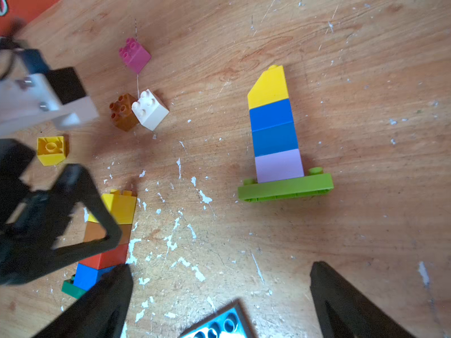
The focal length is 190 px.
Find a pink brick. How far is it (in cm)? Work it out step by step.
Position in the image: (135, 55)
Edge pixels: (124, 47), (145, 64)
Apparent span = sqrt((145 - 124)^2 + (64 - 47)^2) = 27 px
Real span: about 3.6 cm
Depth = focal length * real span / apparent span = 190 * 3.6 / 27 = 25.3 cm
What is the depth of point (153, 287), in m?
0.189
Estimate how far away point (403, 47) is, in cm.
15.3
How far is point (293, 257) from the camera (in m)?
0.149
